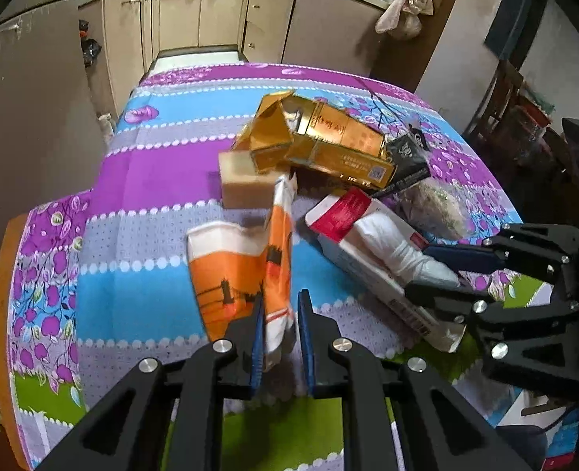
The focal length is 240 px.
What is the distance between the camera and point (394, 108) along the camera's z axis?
1.128 ft

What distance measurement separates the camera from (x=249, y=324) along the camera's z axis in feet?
0.30

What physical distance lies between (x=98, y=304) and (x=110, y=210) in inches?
2.87

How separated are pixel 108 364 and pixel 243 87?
12.96 inches

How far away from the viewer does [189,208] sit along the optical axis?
0.16 metres

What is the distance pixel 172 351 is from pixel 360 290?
121mm

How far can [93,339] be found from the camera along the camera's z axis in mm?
98

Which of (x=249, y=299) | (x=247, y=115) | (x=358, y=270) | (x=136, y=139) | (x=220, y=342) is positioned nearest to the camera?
(x=220, y=342)

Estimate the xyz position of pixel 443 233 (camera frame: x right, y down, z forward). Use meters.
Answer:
(0.127, -0.002, 0.172)

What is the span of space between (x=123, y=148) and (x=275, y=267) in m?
0.20

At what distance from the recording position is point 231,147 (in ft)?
0.64

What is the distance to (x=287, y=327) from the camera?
10.0 cm

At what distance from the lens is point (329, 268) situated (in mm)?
157

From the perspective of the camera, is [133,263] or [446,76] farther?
[446,76]

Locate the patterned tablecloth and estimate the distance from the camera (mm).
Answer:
[155,226], 147 mm

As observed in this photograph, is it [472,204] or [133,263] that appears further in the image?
[472,204]

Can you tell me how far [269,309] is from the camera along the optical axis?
0.10 m

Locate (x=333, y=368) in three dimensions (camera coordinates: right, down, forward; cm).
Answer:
(1.5, 4.3, 7.0)
